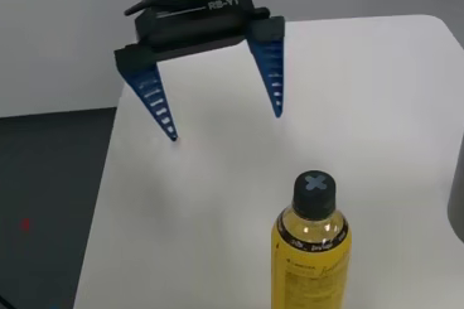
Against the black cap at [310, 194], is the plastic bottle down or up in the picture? down
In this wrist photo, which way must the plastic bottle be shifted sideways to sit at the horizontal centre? left
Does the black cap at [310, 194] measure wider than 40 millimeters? nope
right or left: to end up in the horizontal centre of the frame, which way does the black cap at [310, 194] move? left
